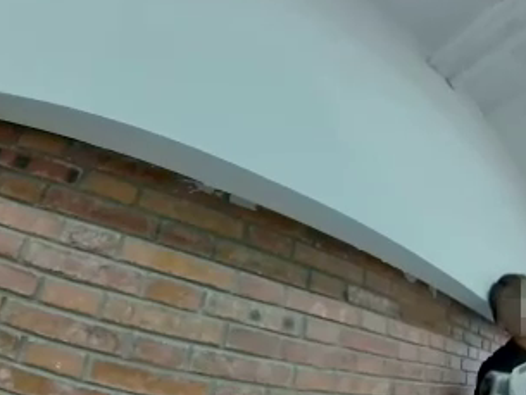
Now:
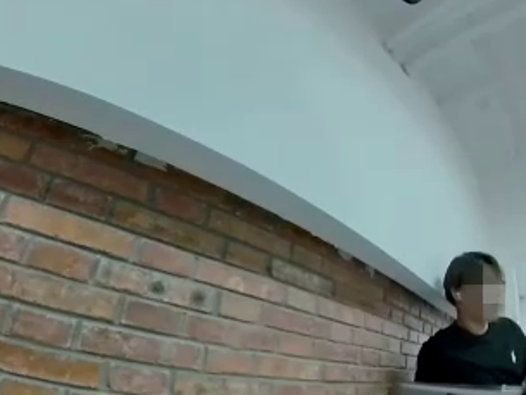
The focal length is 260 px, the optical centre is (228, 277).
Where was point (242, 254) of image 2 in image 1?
[323, 282]
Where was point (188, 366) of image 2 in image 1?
[281, 384]
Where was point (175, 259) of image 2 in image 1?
[268, 289]
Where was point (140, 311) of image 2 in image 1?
[241, 336]
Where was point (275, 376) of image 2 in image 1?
[351, 393]
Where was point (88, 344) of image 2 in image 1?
[199, 365]
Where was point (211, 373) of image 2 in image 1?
[299, 390]
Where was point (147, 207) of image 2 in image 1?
[243, 244]
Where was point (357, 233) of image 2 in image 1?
[424, 259]
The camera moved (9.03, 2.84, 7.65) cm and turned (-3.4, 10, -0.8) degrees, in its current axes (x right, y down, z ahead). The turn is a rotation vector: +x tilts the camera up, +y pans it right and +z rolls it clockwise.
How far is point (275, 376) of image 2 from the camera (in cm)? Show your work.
In image 1: (351, 393)
Lens distortion: too large to triangulate
Depth: about 58.2 cm
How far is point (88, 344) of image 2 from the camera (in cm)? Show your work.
In image 1: (199, 365)
Lens distortion: too large to triangulate
Depth: about 39.9 cm
